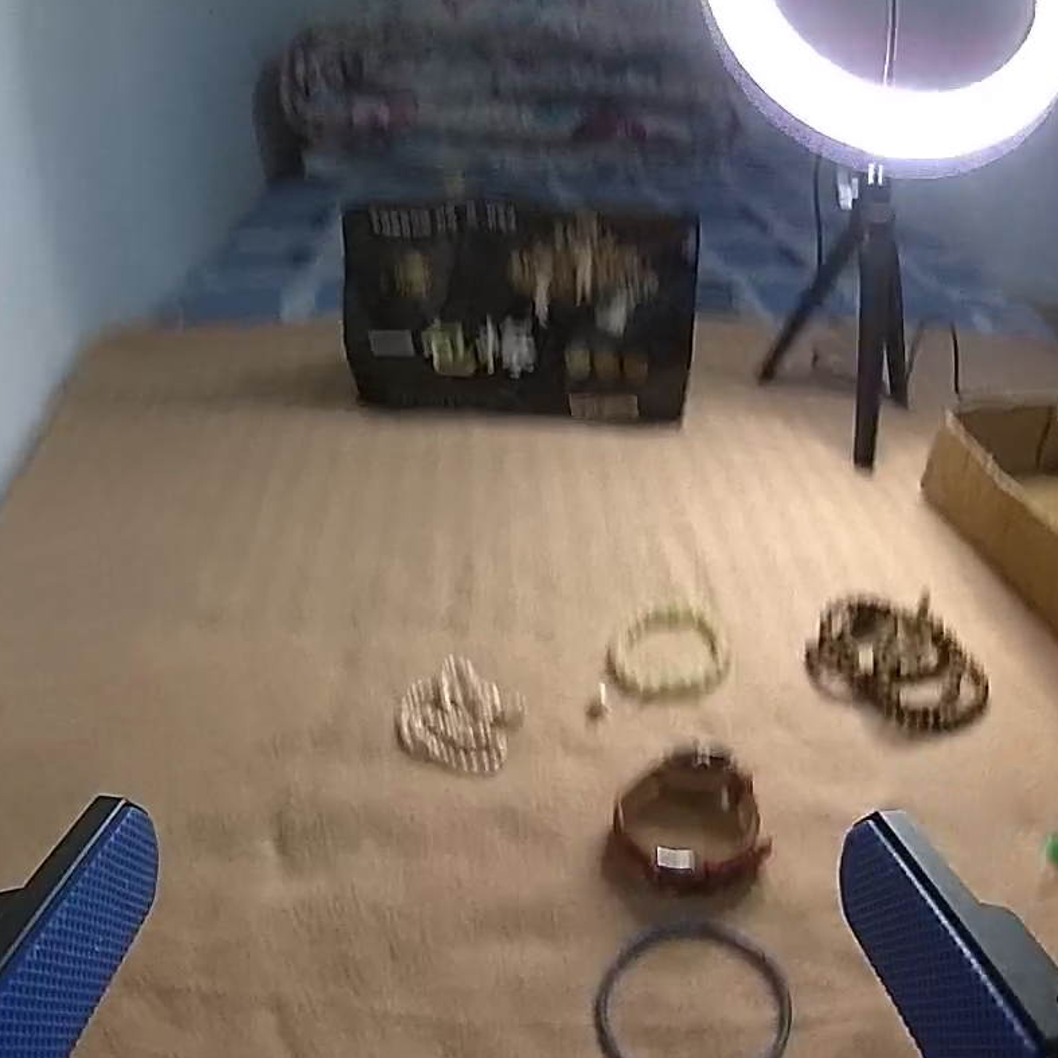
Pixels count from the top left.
Knock the brown leather watch at (x=684, y=822) into the tripod at (x=871, y=239): which way does the tripod at (x=871, y=239) go on camera, left or right?
a. right
b. left
a
Asked to hand over the left-hand one of the two as seen in the picture, which would you give, the brown leather watch at (x=684, y=822) or the tripod at (x=871, y=239)?
a. the tripod
b. the brown leather watch
b
If a claw at its widest opening fit the brown leather watch at (x=684, y=822) with no room to spare, could it pick up the black snack bag at (x=498, y=307)?
a. yes
b. no
b
If you rescaled a life-size picture of the black snack bag at (x=498, y=307) to the real size of the brown leather watch at (x=684, y=822), would it get bigger?
a. no
b. yes
a
A shout from the camera bounces off each object. Which of the tripod at (x=871, y=239) or the brown leather watch at (x=684, y=822) sends its echo back quicker?
a. the tripod
b. the brown leather watch
b
